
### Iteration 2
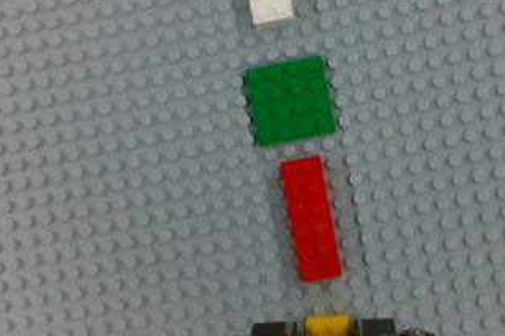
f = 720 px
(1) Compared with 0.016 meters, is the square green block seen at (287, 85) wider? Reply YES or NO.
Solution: YES
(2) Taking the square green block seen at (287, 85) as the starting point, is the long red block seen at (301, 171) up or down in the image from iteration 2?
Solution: down
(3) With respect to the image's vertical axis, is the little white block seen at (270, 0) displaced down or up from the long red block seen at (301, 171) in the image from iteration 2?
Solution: up

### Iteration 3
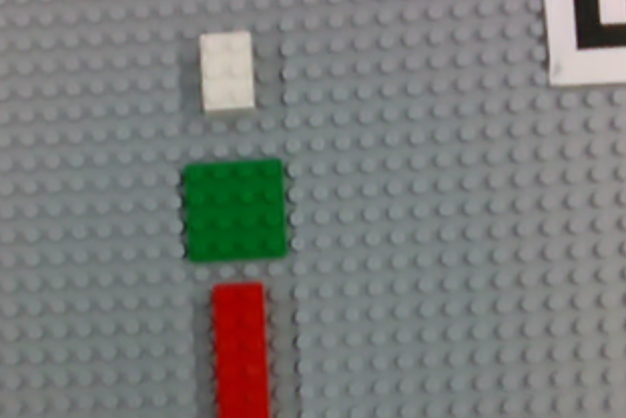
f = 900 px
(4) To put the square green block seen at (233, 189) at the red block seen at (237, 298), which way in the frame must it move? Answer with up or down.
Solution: down

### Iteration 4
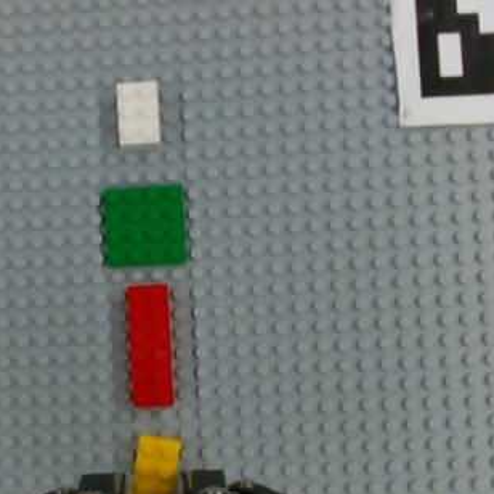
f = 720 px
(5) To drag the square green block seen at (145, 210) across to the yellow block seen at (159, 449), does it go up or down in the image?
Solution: down
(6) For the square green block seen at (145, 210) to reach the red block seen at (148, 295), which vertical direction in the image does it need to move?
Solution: down
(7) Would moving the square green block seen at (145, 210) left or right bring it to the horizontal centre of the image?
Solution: right
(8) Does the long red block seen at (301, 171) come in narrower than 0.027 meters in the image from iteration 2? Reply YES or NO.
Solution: YES
